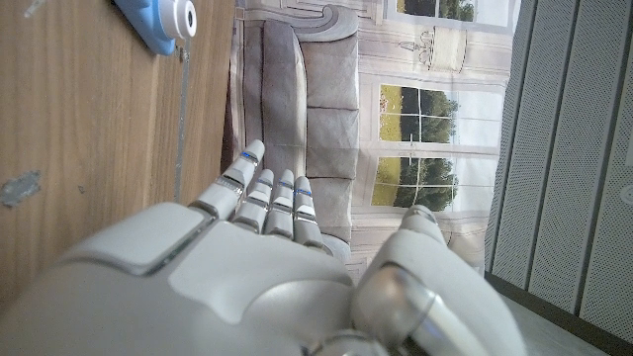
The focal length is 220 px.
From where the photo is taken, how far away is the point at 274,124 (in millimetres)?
606

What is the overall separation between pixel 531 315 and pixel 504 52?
121.7 centimetres

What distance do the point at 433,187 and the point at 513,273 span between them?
109.4 centimetres

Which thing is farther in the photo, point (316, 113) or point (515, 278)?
point (515, 278)

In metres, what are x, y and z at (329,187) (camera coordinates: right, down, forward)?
(0.033, 0.005, 0.669)

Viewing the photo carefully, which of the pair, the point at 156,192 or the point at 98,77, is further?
the point at 156,192

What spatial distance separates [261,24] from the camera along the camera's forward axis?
577 millimetres

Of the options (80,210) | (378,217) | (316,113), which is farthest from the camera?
(378,217)

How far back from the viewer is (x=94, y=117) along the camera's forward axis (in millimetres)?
179

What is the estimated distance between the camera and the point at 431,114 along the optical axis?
2.161 ft

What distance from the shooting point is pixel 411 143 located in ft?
2.120

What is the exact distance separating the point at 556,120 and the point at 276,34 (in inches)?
56.86

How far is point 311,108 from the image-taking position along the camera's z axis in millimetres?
598

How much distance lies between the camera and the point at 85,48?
16.5 centimetres

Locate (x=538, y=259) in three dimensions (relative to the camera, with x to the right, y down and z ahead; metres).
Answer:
(1.161, 0.362, 1.161)

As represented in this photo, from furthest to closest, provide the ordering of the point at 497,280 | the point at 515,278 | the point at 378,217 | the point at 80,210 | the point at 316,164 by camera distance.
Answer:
the point at 497,280 > the point at 515,278 > the point at 378,217 > the point at 316,164 > the point at 80,210

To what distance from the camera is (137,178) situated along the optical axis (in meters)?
0.246

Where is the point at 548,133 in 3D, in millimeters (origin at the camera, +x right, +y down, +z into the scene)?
(1206, -250, 1154)

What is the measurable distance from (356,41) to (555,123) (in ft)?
4.034

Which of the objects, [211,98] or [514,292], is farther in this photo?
[514,292]

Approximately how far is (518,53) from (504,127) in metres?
0.397

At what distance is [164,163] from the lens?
30.3 centimetres

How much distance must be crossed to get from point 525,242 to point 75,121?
1.731 m
